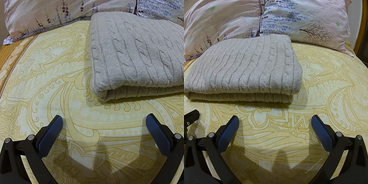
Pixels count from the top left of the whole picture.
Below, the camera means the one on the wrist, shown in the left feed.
Along the camera's viewing axis, the spot at x=25, y=53 is 0.213 m out.
Along the camera's viewing axis, the sheet at x=65, y=82 is 0.134 m out.
Along the camera's viewing axis, the spot at x=51, y=88 is 0.132 m out.
Along the camera's viewing axis, the spot at x=69, y=99 is 0.119 m out.
